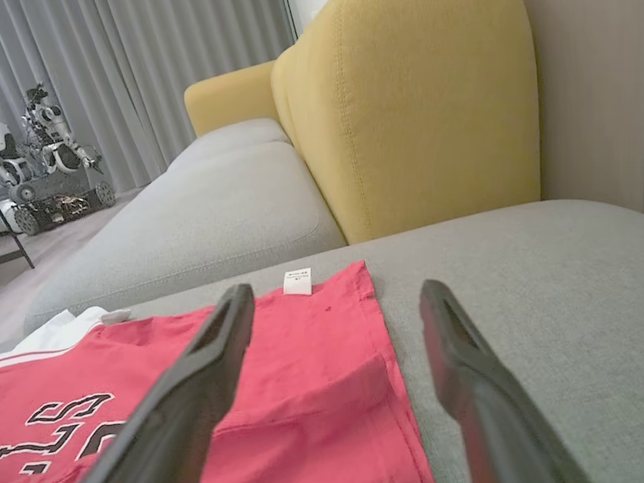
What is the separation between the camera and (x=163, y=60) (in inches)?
137.11

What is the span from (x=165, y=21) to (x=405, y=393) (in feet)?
12.71

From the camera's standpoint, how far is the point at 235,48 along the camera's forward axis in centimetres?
352.1

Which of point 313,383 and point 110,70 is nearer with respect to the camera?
point 313,383

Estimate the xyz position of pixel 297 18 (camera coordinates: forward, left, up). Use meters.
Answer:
(3.103, 0.174, 1.620)

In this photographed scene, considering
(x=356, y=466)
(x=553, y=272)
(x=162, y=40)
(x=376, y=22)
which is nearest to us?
(x=356, y=466)

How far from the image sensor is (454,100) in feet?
1.87

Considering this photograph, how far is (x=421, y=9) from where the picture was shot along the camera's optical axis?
537 millimetres

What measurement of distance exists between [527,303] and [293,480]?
209mm

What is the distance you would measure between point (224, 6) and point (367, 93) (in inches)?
134.67

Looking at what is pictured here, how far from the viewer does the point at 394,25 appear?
0.54m

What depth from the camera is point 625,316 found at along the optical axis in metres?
0.27

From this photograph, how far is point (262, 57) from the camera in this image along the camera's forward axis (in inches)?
140.49

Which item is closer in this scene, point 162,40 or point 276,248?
point 276,248

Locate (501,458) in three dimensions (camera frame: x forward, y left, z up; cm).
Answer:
(6.4, -2.9, -3.5)

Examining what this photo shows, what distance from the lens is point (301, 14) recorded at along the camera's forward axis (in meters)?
2.88

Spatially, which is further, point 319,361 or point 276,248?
point 276,248

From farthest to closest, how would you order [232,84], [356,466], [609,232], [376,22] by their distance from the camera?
[232,84] > [376,22] > [609,232] > [356,466]

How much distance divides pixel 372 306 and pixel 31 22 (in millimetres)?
4091

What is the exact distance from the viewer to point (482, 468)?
0.224 ft

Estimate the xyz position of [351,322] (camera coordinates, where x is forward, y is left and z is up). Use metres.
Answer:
(0.323, -0.024, -0.064)

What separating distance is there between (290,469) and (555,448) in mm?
182

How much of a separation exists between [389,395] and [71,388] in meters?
0.26
